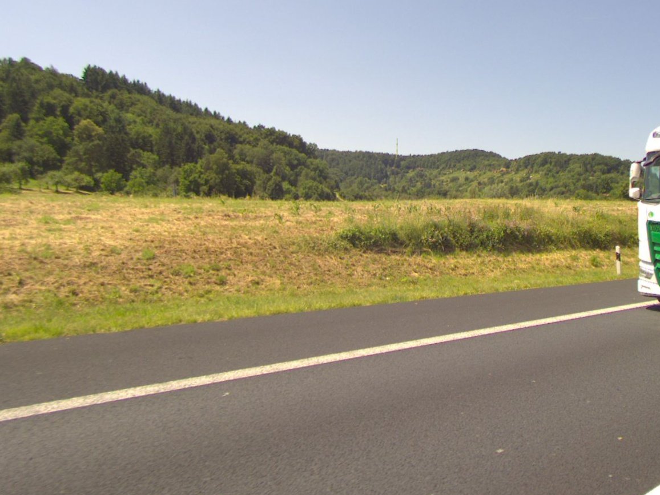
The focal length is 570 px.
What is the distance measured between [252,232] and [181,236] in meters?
2.24

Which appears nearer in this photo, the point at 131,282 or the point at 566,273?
the point at 131,282

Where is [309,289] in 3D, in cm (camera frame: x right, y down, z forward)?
(-46, 97, 1372)

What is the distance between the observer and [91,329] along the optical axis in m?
8.35

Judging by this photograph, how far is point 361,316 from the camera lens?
9.51 meters

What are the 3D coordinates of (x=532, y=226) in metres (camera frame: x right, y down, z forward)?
(8.12, -0.79, 22.10)

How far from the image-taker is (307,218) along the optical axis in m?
19.9

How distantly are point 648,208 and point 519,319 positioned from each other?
3.83 meters

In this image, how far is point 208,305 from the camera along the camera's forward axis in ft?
35.6

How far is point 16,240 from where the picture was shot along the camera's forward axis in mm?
13343

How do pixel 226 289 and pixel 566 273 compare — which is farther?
pixel 566 273

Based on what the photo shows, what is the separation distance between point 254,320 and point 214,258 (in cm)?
555

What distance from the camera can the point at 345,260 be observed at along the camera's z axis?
1617 cm

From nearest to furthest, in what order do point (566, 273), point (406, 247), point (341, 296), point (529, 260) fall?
point (341, 296), point (406, 247), point (566, 273), point (529, 260)

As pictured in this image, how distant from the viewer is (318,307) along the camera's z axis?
417 inches

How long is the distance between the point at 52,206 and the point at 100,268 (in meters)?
7.02

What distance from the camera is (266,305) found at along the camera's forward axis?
34.6 feet

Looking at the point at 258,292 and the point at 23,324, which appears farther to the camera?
the point at 258,292

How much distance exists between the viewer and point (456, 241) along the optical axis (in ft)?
64.4

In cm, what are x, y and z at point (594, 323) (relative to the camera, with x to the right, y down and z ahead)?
(418, 116, 871)

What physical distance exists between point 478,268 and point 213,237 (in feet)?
28.1

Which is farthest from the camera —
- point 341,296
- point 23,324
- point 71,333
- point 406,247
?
point 406,247

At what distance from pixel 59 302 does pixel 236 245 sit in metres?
5.02
